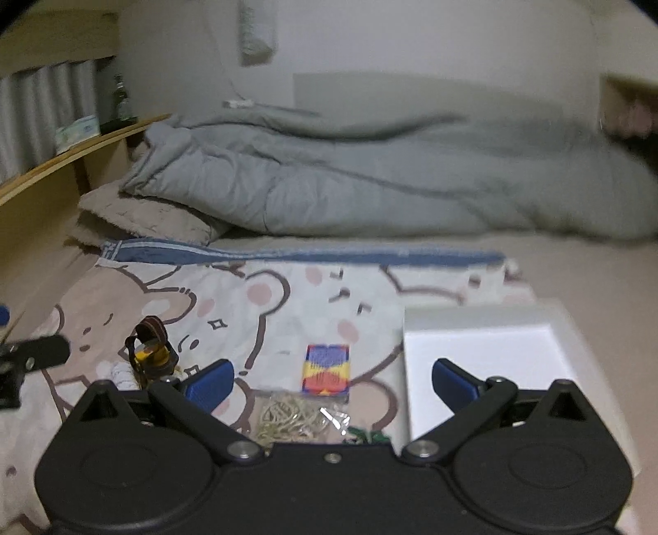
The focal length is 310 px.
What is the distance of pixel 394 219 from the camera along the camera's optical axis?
693 millimetres

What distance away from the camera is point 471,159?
2.372 feet

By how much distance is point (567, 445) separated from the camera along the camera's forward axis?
1.79 inches

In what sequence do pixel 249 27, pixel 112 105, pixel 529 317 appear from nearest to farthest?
pixel 529 317 < pixel 249 27 < pixel 112 105

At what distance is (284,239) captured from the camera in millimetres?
736

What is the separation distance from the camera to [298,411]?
327 millimetres

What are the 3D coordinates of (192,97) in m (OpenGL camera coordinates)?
(-0.604, 0.791, -1.013)

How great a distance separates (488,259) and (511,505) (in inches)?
25.06

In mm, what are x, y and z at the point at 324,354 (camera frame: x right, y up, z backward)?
(-16, -96, -414)

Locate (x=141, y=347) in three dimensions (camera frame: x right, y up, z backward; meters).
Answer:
(-0.273, -0.088, -0.361)

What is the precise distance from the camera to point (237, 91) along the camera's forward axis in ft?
3.315

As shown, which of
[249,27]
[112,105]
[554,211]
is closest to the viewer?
[554,211]

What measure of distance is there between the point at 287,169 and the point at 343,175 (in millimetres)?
152

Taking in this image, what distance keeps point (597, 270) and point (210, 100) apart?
1.464 meters

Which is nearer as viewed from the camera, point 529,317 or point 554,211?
point 529,317

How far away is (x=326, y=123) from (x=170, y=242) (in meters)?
0.595

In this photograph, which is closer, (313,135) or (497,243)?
(497,243)

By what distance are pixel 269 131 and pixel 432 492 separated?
976mm

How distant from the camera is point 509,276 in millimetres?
523

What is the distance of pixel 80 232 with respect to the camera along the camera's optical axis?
64.6 centimetres

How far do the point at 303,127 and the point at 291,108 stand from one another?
9.88 inches

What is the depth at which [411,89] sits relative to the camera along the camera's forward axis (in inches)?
38.10

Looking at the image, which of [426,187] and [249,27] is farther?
[249,27]
